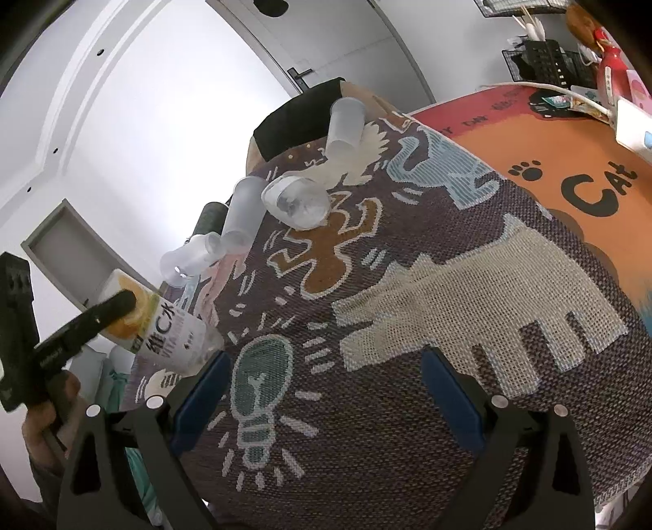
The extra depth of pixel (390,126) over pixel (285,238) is 8.0 cm.
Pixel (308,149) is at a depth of 55.3 cm.
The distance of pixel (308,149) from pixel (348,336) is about 51.9 cm.
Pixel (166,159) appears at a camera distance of 163.4 cm.
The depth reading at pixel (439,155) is 26.8 cm.
